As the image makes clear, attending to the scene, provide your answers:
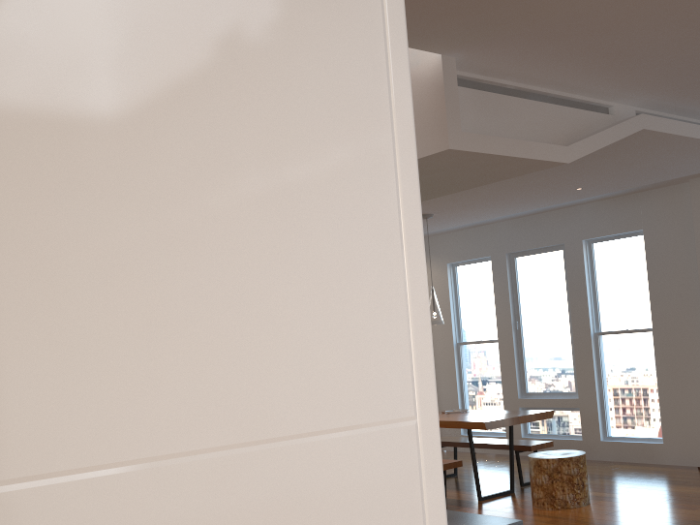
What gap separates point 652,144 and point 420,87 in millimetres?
2063

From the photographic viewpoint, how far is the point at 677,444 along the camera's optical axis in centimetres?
816

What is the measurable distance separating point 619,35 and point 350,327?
11.4 feet

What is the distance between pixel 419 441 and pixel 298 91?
37cm

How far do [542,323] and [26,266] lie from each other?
9.27m

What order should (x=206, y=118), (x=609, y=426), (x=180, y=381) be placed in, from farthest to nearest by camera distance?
(x=609, y=426) > (x=206, y=118) > (x=180, y=381)

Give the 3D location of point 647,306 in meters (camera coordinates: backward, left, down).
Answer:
(-8.56, -3.00, 0.44)

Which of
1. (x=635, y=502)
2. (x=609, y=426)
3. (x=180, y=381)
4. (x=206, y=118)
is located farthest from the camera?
(x=609, y=426)

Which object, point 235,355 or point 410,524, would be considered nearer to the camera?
point 235,355

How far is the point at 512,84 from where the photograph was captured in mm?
4473

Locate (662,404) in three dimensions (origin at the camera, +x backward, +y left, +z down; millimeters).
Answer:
(-8284, -3074, 1393)

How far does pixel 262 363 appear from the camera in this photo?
2.50ft

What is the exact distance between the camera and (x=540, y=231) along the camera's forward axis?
31.2 feet

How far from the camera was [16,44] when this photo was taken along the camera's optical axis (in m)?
0.67

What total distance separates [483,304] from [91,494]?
9.85 m

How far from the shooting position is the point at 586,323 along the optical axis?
9010 millimetres

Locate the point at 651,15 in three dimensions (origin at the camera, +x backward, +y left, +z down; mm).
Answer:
(-3665, -1285, -1051)

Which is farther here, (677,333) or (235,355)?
(677,333)

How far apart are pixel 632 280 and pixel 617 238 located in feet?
1.53

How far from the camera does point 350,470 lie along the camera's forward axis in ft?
2.65

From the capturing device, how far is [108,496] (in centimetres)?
66

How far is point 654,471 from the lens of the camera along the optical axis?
26.1 ft

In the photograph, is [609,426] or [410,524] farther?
[609,426]
